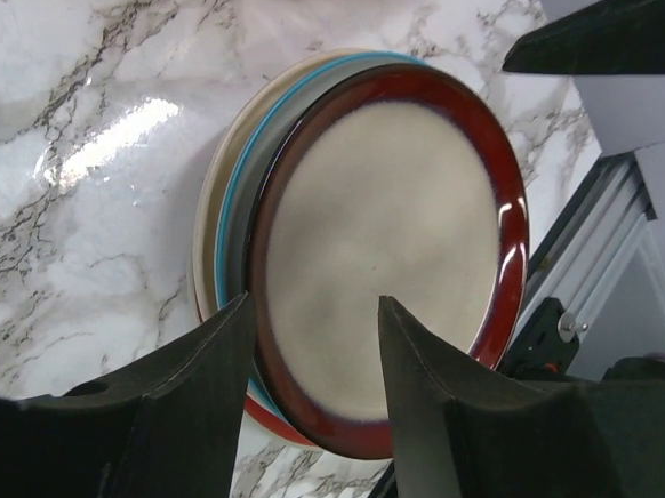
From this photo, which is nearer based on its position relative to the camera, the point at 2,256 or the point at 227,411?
the point at 227,411

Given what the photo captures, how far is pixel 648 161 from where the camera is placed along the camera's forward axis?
0.49 meters

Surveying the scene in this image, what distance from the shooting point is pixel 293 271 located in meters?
0.20

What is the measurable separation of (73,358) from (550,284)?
1.315 feet

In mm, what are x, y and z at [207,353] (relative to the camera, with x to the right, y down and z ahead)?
(-26, 22, 95)

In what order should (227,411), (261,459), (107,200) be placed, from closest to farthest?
(227,411), (107,200), (261,459)

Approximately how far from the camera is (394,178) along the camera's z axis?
243mm

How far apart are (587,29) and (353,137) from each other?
0.415ft

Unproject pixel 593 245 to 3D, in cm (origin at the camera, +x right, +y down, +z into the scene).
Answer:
(27.9, -0.4, 47.2)

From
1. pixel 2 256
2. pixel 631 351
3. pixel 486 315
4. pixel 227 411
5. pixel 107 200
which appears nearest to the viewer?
pixel 227 411

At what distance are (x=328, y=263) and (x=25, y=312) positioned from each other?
0.467ft

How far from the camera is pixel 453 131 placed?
25.8cm

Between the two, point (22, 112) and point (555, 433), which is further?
point (22, 112)

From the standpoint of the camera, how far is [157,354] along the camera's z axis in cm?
9.5

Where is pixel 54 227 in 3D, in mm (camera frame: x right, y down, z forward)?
(-132, -10, 211)

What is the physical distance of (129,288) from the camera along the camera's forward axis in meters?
0.23

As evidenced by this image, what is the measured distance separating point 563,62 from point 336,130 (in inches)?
4.31

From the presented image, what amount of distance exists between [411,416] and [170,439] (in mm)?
42

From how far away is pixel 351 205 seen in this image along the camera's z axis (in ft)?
0.74

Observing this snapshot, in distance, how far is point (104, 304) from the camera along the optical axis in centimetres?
22.3

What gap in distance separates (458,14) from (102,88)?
27.8 cm

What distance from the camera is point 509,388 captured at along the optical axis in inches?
2.86

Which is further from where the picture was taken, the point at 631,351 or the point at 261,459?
the point at 631,351
